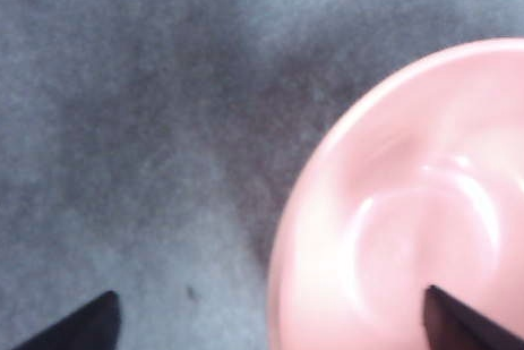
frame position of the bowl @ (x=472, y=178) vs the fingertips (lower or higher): higher
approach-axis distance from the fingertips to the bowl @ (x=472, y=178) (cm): 5.0
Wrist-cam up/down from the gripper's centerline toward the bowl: up
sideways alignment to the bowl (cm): right 6.3
